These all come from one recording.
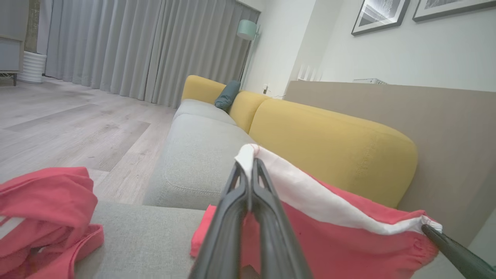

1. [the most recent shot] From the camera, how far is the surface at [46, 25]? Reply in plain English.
Close to 2.51 metres.
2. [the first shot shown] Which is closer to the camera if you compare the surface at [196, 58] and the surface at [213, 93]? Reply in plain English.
the surface at [213, 93]
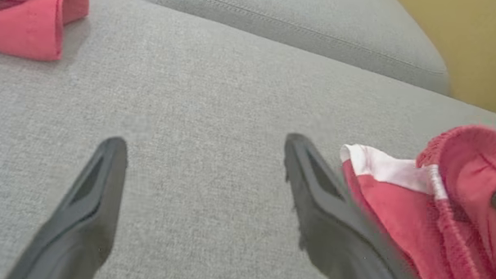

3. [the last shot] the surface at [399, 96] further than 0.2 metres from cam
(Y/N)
Y
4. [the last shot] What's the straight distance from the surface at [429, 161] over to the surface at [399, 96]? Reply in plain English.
It comes to 0.21 metres.
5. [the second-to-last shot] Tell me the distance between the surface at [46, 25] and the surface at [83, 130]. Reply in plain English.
Roughly 2.56 metres.
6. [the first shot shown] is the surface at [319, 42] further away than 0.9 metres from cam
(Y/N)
Y
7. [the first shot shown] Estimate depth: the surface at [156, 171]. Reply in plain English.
0.62 metres.
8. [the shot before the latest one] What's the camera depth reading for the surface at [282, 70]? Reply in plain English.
I'd estimate 2.05 metres.
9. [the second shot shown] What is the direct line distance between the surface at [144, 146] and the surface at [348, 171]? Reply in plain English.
0.13 metres or so.
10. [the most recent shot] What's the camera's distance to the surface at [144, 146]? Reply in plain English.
0.24 metres from the camera.
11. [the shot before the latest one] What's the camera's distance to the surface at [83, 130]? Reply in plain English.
That's 1.41 metres.
